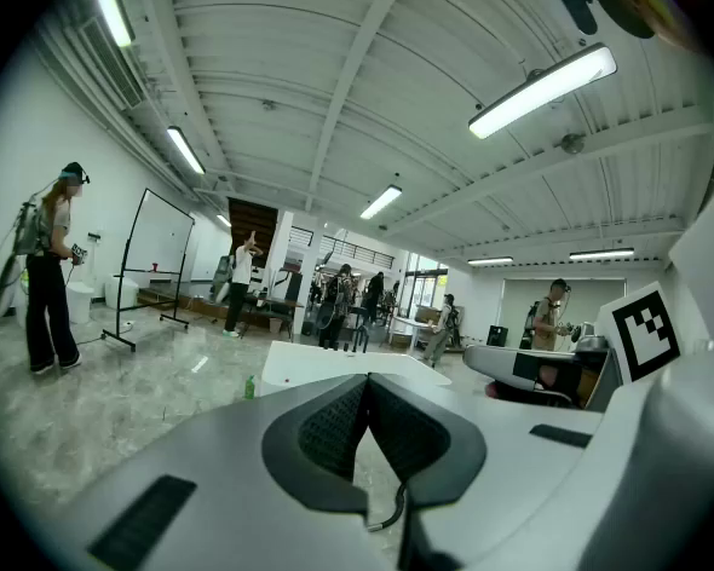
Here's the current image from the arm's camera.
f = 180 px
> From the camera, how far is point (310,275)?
13.2 ft
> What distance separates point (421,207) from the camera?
10.0 ft
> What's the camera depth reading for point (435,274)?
17.7 ft
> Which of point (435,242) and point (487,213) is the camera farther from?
point (435,242)
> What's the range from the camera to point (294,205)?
12.7 ft
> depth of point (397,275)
18.1 ft
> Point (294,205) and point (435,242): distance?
11.9 ft
